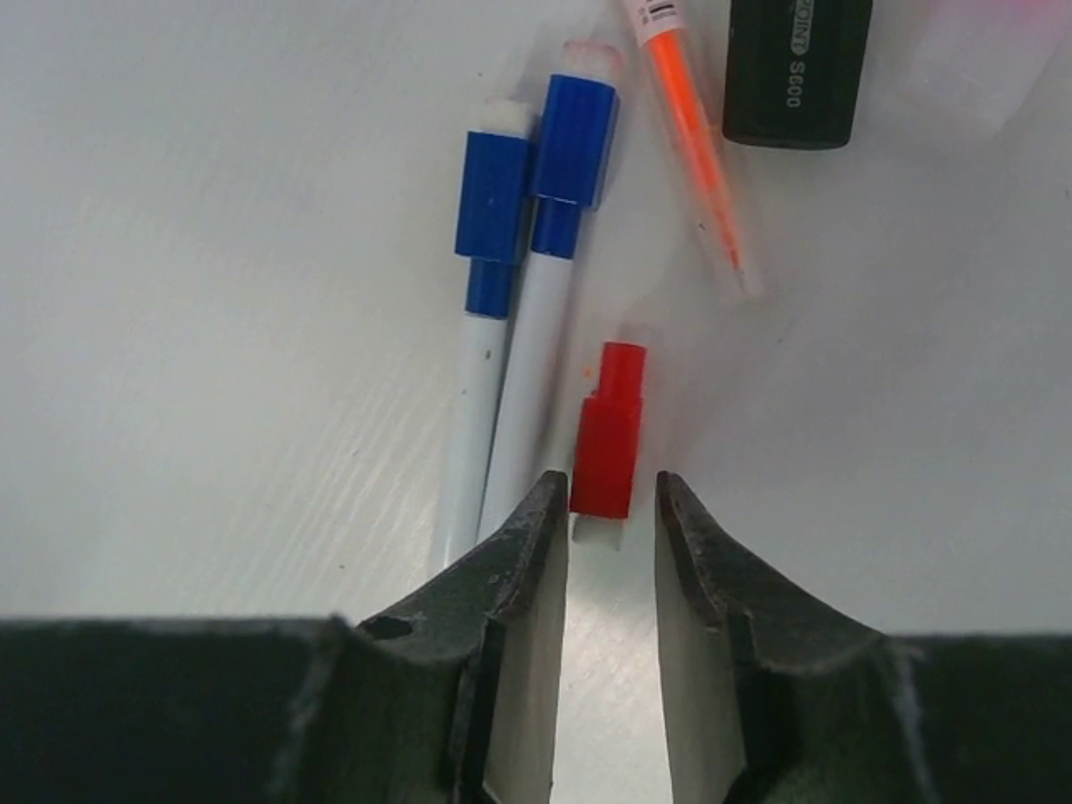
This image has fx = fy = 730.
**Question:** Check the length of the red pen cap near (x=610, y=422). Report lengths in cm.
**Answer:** 3.6

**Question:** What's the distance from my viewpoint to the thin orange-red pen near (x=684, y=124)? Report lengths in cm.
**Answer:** 13.8

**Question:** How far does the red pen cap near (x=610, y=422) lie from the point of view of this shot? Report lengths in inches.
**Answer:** 5.7

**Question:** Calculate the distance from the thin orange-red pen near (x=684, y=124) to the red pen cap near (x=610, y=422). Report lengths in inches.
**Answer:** 2.3

